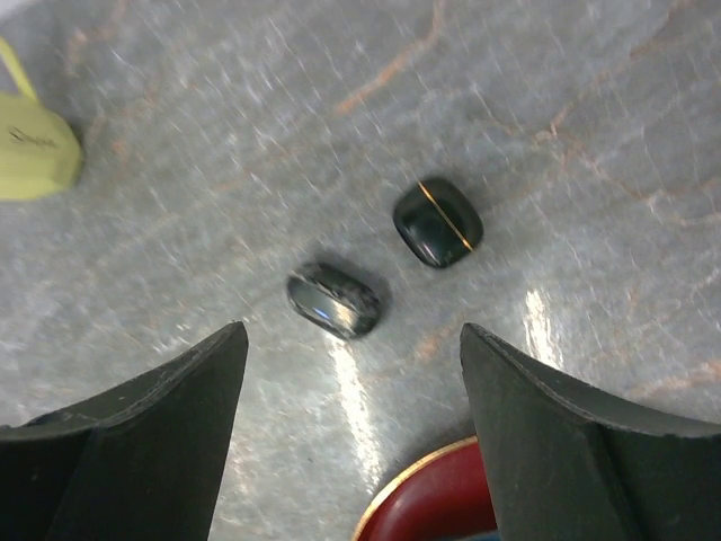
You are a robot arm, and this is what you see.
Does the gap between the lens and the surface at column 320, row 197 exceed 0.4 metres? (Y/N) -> N.
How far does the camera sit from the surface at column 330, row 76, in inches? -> 11.5 inches.
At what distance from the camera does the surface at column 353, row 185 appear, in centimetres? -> 29.4 centimetres.
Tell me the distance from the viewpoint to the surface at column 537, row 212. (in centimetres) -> 26.3 centimetres.
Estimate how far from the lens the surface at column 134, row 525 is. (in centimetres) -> 7.4 centimetres.
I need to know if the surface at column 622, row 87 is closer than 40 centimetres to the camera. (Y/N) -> Y.
